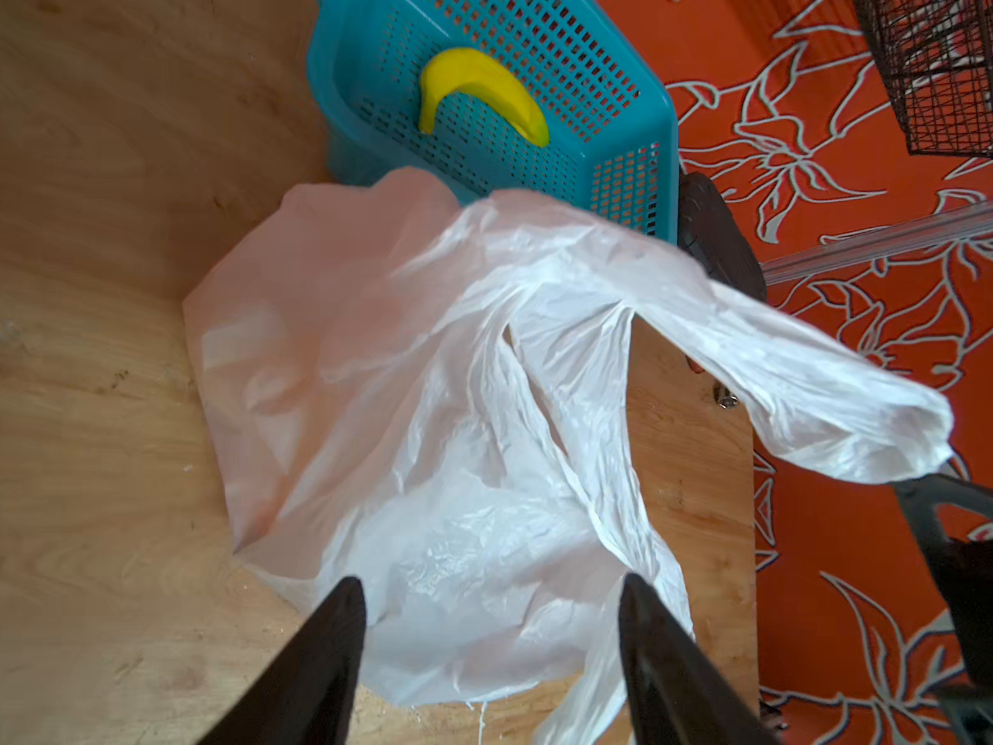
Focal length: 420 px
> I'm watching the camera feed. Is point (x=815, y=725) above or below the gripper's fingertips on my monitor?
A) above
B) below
B) below
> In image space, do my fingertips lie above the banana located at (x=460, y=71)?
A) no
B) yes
A) no
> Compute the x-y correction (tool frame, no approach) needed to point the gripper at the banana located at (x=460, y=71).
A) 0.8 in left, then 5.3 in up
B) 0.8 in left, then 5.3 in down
A) 0.8 in left, then 5.3 in up
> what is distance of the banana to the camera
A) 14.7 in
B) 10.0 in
A) 14.7 in
